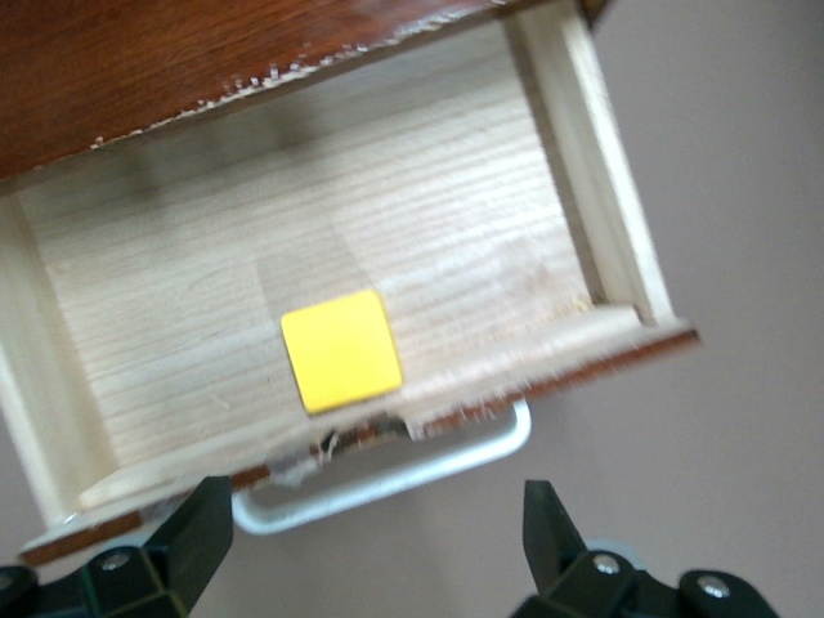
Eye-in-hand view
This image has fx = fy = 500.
Would the handle get closer to the centre if the camera's view shifted right?
=> no
To separate the handle from the gripper, is it good advice to move the handle toward the camera image's right?
=> no
With y growing downward, would a filter keeping objects whose y is smaller than the y of the handle keep the yellow block at x=339, y=340?
=> yes
